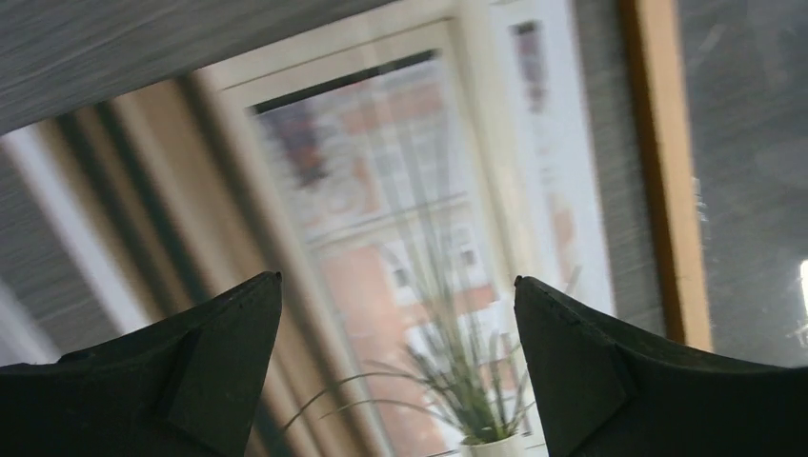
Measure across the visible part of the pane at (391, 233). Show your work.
Real span ≈ 17.4 cm
Opposite edges: (344, 78), (428, 356)
Span in pixels = sqrt((428 - 344)^2 + (356 - 78)^2) = 290 px
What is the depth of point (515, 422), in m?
0.285
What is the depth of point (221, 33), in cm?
20.0
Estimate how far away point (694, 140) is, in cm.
22.3
